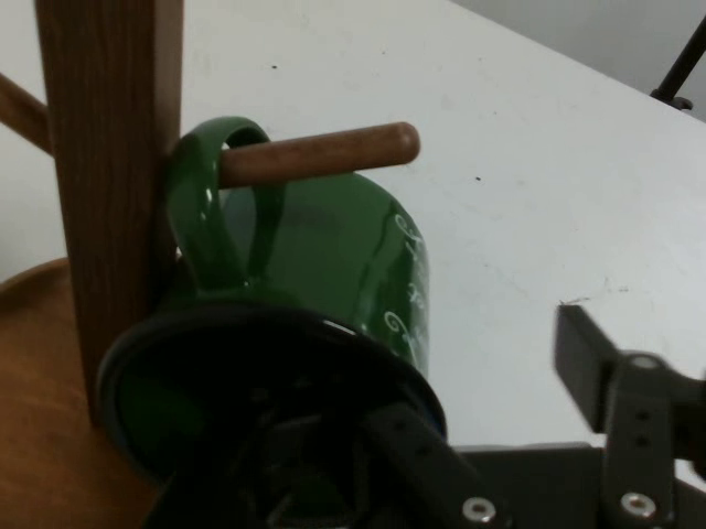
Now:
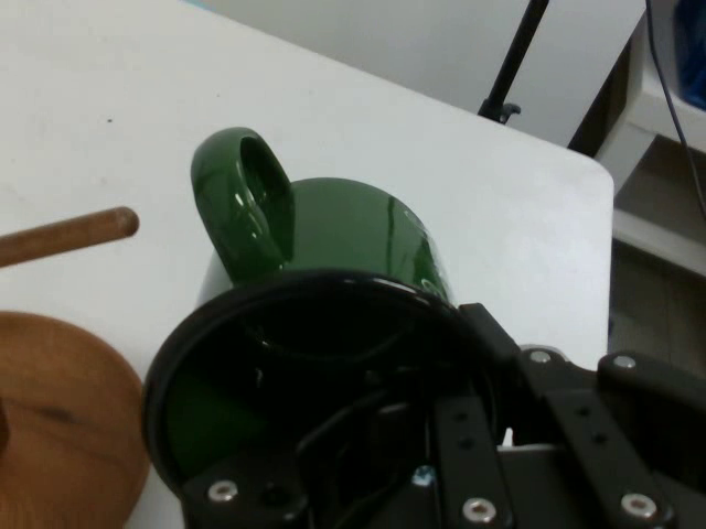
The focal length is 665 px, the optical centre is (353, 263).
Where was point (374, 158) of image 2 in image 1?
[549, 135]
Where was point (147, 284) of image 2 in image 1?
hidden
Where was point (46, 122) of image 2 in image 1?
[212, 63]
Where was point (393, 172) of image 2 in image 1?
[570, 153]
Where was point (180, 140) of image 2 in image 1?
[345, 95]
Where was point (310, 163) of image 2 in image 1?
[480, 134]
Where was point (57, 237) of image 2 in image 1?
[320, 153]
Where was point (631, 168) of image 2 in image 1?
out of view
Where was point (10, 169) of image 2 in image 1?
hidden
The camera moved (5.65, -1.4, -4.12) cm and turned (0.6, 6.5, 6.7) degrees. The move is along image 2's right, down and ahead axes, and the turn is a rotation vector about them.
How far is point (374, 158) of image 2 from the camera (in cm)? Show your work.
In image 1: (549, 135)
Lens distortion: small
With the camera's turn undone = (549, 135) rotated by (-0.6, -6.5, -6.7) degrees = (454, 128)
Shift in x = 454 − 374 = 80 px
Pixels from centre = 454 − 353 = 101 px
Depth = (focal length × move right − pixels from centre × move ahead) ÷ shift = (665 × 5.65 − 101 × (-4.12)) ÷ 80 = (3757.25 − (-416.12)) ÷ 80 = 4173.37 ÷ 80 = 52.2 cm
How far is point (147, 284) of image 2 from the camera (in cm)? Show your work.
In image 1: hidden, so can't triangulate
Estimated depth ≈ 39.3 cm
